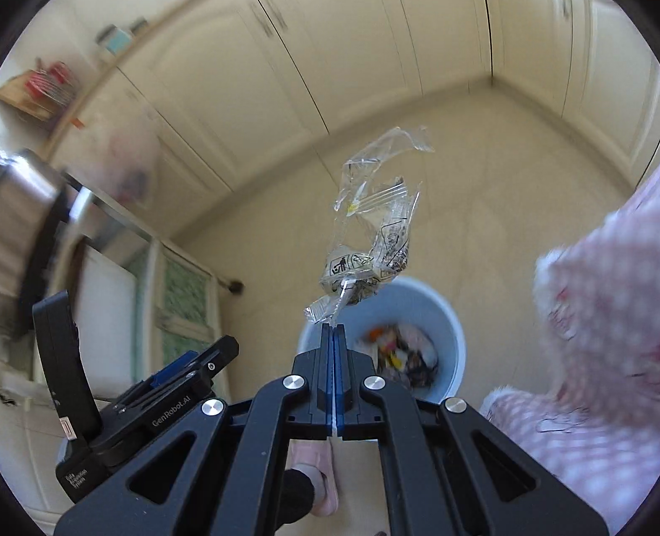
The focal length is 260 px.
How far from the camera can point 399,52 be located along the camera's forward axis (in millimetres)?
645

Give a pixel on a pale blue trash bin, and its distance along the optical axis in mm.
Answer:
(453,326), 313 mm

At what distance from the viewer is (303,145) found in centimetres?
88.3

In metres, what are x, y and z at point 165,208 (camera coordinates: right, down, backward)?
(-0.645, -0.233, -0.852)

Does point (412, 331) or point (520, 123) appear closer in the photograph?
point (412, 331)

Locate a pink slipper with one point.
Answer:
[332,492]

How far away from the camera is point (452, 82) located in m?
0.788

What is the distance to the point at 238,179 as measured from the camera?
898 mm

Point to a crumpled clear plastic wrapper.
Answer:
(373, 229)

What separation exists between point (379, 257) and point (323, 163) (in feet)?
2.885

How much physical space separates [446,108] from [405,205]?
40.70 inches

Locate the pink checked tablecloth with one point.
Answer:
(591, 330)

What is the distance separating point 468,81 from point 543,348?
1073 mm

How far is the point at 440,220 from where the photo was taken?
2.181ft

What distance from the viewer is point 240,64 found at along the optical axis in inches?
21.50

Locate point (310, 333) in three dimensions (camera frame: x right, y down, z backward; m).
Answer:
(-0.030, 0.100, -0.390)

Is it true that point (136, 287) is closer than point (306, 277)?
Yes

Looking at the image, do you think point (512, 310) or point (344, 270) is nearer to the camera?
point (344, 270)

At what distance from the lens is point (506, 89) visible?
753mm

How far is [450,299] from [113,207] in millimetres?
809

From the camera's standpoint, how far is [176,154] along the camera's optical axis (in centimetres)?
70.2
